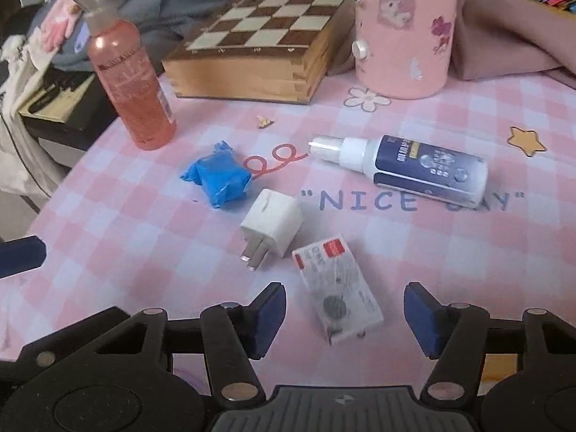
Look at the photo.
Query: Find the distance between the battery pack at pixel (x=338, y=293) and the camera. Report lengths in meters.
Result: It's 0.181 meters away.
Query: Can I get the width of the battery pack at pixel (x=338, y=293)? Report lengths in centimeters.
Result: Maybe 3.1 centimeters.
